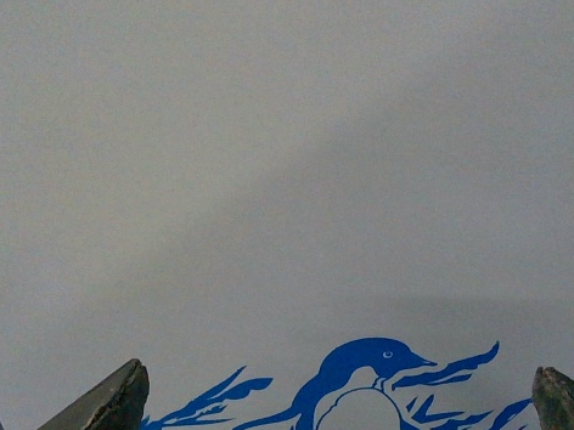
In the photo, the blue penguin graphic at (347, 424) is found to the right of the gripper.
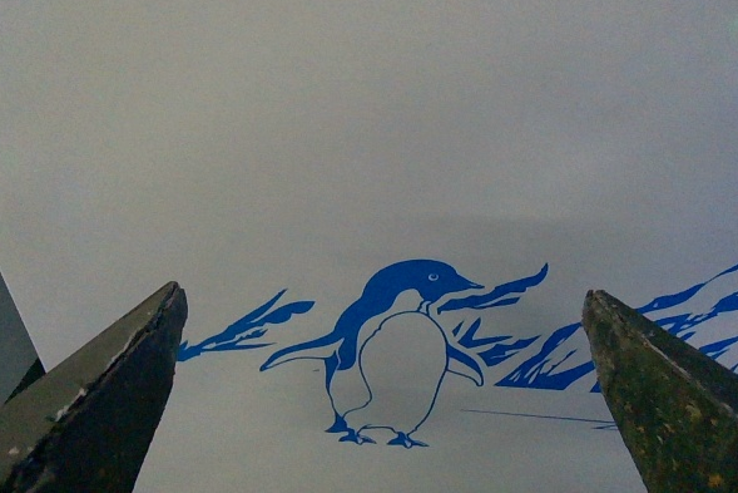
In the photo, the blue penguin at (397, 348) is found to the right of the gripper.
